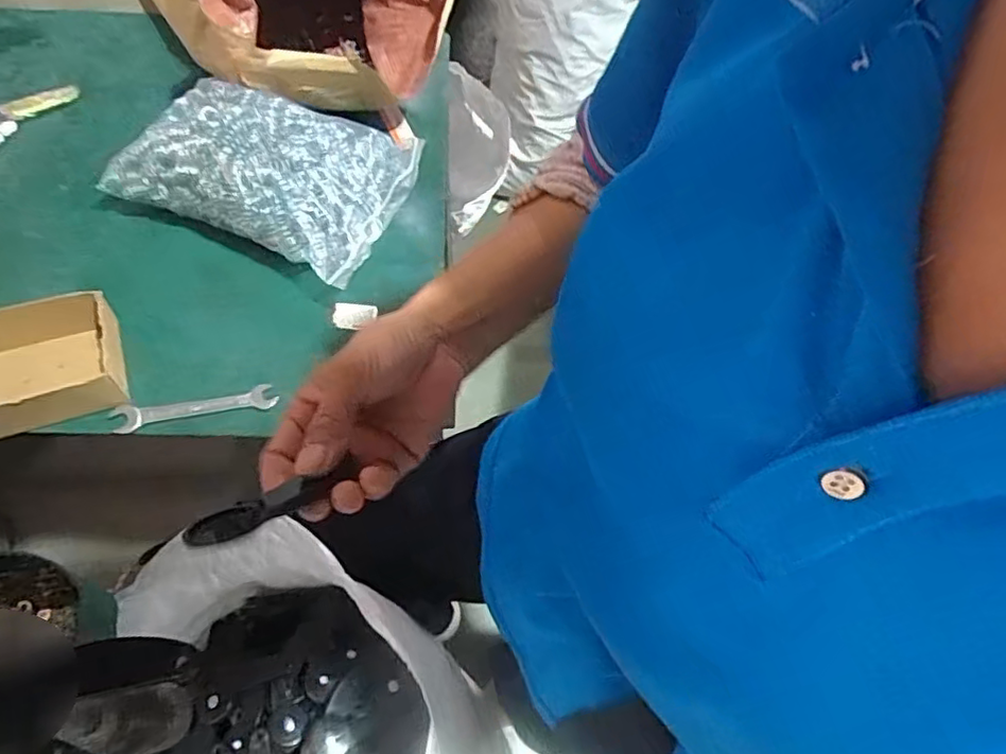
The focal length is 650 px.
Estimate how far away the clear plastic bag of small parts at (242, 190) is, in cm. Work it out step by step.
Opposite edges: (148, 126), (391, 223)
Real size across the line of sight: about 26.0 cm
Size in the image = sqrt((391 - 148)^2 + (223 - 126)^2) = 262 px
Depth = focal length * real size / size in the image = 650 * 26.0 / 262 = 64.5 cm
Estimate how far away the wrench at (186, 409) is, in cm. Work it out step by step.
Opposite edges: (112, 418), (273, 392)
Real size across the line of sight: about 14.2 cm
Size in the image = sqrt((273 - 112)^2 + (418 - 392)^2) = 163 px
Depth = focal length * real size / size in the image = 650 * 14.2 / 163 = 56.6 cm
